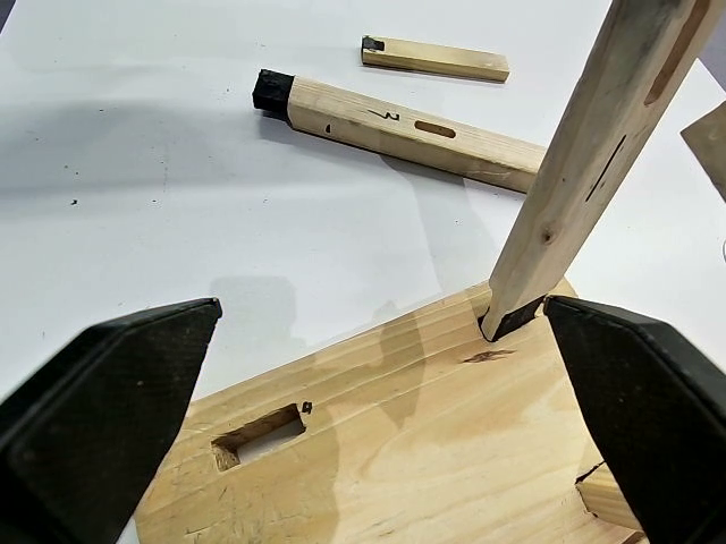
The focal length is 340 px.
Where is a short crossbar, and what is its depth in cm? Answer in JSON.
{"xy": [437, 59], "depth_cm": 30.2}
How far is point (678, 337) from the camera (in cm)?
6.4
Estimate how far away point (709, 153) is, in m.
0.099
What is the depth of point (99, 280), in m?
0.191
